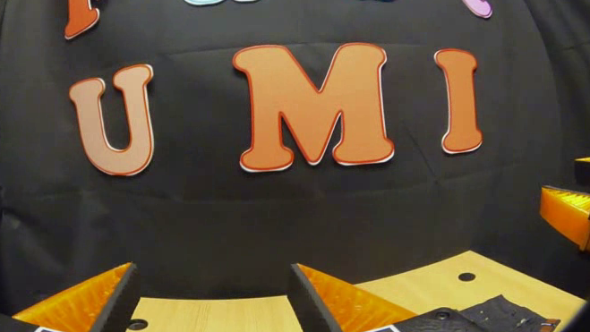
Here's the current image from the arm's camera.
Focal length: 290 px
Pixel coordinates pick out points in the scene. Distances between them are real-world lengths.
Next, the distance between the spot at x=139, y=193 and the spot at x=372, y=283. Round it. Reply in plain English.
Around 63 centimetres, point to point.
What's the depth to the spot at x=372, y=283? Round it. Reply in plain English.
69 centimetres from the camera.
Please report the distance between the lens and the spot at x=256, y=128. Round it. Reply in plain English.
55 centimetres or so.
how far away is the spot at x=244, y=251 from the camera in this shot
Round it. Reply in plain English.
60 centimetres.
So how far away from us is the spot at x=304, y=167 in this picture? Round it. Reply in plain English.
Estimated at 58 centimetres.
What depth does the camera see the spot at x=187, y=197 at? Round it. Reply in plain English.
Its depth is about 55 centimetres.
